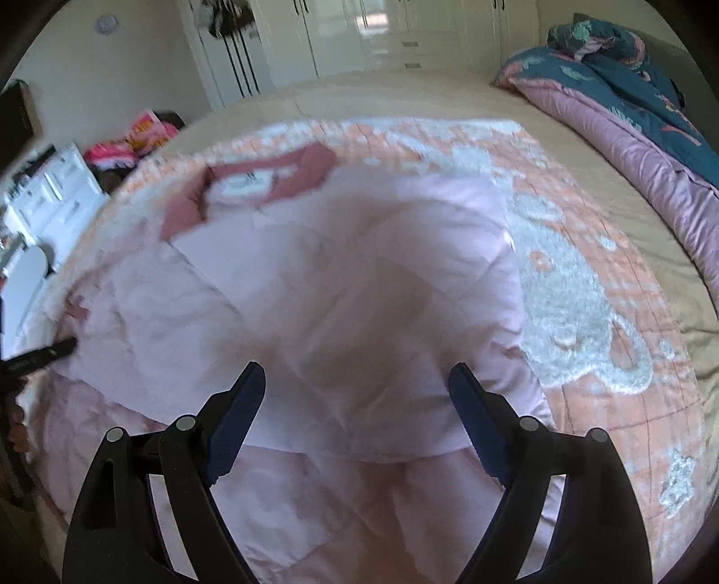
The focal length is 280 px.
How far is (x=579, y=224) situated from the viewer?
0.224 metres

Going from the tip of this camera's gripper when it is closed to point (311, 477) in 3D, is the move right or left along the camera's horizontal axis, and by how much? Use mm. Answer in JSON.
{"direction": "left", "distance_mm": 24}

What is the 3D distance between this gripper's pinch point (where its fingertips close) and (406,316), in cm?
3.5

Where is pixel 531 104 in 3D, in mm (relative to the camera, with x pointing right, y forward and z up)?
(538, 572, 590)

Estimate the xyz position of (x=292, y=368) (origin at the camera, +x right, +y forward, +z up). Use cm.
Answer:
(-3.2, 13.0, -3.6)

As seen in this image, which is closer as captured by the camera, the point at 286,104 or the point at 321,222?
the point at 321,222

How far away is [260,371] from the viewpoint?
0.346 feet

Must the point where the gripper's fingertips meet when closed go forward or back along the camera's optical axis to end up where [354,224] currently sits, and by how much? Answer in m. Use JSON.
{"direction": "forward", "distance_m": 0.043}

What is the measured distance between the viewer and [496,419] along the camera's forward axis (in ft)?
0.232

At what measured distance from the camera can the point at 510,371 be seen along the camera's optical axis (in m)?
0.118

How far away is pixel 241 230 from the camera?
0.637ft

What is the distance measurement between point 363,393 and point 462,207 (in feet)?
0.440

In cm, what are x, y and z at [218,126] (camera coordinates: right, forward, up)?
(-48.2, 73.1, 58.4)

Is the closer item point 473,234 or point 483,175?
point 473,234

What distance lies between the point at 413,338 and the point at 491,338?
0.131 ft

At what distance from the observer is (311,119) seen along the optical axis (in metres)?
0.540

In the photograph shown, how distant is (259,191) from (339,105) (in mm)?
485

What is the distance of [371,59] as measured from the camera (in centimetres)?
164.8

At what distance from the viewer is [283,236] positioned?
18.1 centimetres

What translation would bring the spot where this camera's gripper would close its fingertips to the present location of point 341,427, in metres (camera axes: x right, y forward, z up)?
(-0.008, -0.016, -0.022)

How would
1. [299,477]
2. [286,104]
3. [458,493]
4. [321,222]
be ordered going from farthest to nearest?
[286,104], [321,222], [299,477], [458,493]

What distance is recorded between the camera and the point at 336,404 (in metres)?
0.118

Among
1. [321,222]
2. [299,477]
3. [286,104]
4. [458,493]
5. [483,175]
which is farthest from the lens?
[286,104]

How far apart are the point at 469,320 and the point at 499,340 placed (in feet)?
0.063

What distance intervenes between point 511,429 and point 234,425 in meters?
0.087

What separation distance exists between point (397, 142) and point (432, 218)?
0.845 ft

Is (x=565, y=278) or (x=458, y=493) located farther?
(x=565, y=278)
